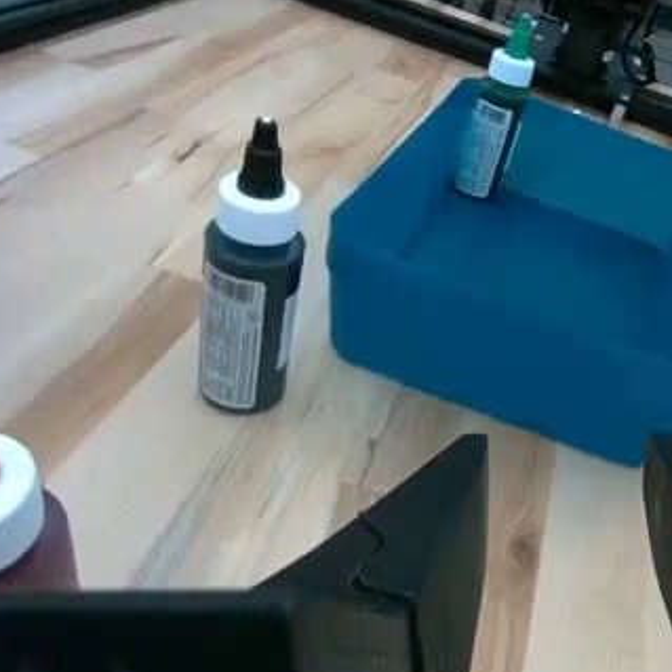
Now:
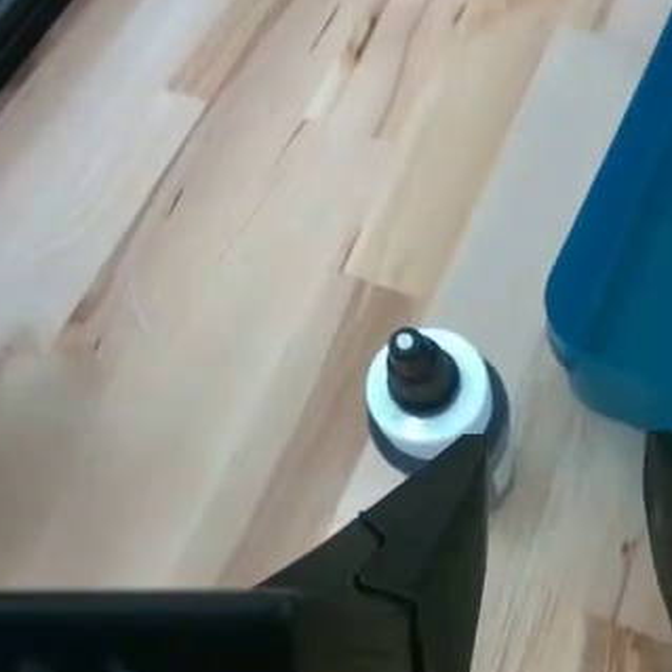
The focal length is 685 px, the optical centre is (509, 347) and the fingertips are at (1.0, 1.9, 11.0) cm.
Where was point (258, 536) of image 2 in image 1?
[38, 410]
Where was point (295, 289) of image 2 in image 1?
[106, 268]
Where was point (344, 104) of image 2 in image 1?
[166, 180]
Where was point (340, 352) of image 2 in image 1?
[141, 308]
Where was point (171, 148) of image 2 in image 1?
[1, 174]
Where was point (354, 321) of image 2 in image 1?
[158, 292]
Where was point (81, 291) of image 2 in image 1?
out of view
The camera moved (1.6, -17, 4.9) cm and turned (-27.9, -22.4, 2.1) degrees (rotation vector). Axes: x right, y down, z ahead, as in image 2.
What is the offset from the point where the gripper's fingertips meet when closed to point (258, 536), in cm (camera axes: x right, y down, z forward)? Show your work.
Same point in image 1: (38, 410)
Lens distortion: small
Without the rotation = (38, 410) rotated by (27.9, 22.4, -2.1) degrees = (344, 87)
Shift in y = 87 - 536 = -449 px
Pixels from centre = 87 - 347 = -260 px
Depth = (focal length * move down - pixels from centre * move ahead) / shift = (685 * (-17) - (-260) * 4.9) / (-449) = (-11645 - (-1274)) / (-449) = -10371 / (-449) = 23.1 cm
Right of the camera = (x - centre x) * depth / focal length = (258 - 509) * 23.1 / 685 = -8.5 cm
Down from the camera = (y - centre y) * depth / focal length = (536 - 347) * 23.1 / 685 = 6.4 cm
Offset = (right, down, depth) - fingertips = (-8.5, 6.4, 23.1) - (1.0, 1.9, 11.0) = (-9.5, 4.5, 12.1) cm
Between the fingers? no
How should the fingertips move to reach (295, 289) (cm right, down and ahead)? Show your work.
Same point in image 1: (106, 268)
Lens distortion: small
Without the rotation = (106, 268) rotated by (27.9, 22.4, -2.1) degrees = (368, -72)
Shift in y = -72 - 289 = -361 px
Pixels from centre = -72 - 347 = -419 px
Depth = (focal length * move down - pixels from centre * move ahead) / shift = (685 * (-17) - (-419) * 4.9) / (-361) = (-11645 - (-2053.1)) / (-361) = -9591.9 / (-361) = 26.6 cm
Right of the camera = (x - centre x) * depth / focal length = (295 - 509) * 26.6 / 685 = -8.3 cm
Down from the camera = (y - centre y) * depth / focal length = (289 - 347) * 26.6 / 685 = -2.3 cm
Offset = (right, down, depth) - fingertips = (-8.3, -2.3, 26.6) - (1.0, 1.9, 11.0) = (-9.3, -4.2, 15.6) cm
Between the fingers? no
